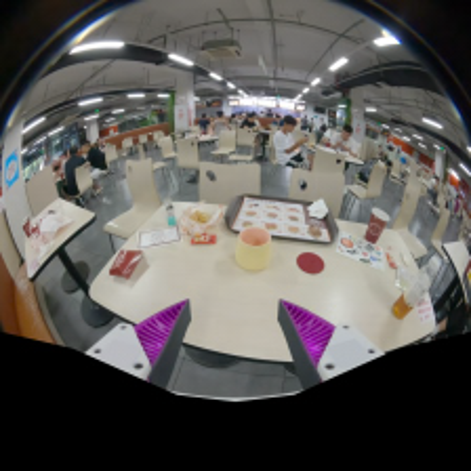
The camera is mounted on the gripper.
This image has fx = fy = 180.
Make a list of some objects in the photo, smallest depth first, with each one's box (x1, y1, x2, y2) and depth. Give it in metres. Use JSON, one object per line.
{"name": "yellow cup", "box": [236, 227, 271, 271], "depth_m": 0.461}
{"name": "red fries box", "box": [109, 250, 143, 280], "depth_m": 0.468}
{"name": "dark red round coaster", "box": [296, 252, 324, 273], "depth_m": 0.521}
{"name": "red paper cup", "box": [366, 208, 389, 244], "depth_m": 0.524}
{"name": "red sauce packet", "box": [191, 233, 217, 244], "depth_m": 0.614}
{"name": "brown serving tray", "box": [225, 193, 339, 244], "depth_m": 0.726}
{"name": "crumpled white napkin", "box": [307, 200, 328, 219], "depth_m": 0.732}
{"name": "beige chair", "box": [288, 168, 345, 219], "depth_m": 0.937}
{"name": "beige chair", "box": [200, 162, 261, 204], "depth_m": 1.016}
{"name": "beige chair", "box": [103, 158, 162, 246], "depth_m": 1.270}
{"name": "beige chair", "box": [345, 162, 387, 217], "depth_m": 1.665}
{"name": "beige chair", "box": [177, 137, 200, 170], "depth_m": 2.150}
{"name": "beige chair", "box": [160, 137, 177, 162], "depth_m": 3.272}
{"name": "beige chair", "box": [210, 130, 236, 160], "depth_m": 3.447}

